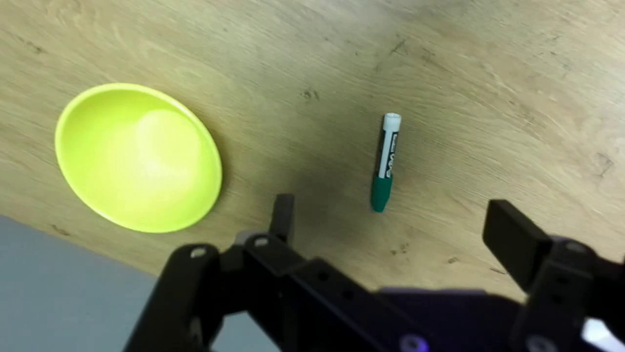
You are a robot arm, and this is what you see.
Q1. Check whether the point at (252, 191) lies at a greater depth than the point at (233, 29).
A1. yes

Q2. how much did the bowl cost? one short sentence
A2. I can't tell the bowl's price from a photo.

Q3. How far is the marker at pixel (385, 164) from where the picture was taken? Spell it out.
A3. forty-two centimetres

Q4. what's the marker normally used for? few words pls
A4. writing or drawing

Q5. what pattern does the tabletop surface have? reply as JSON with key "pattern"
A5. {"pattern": "wood grain"}

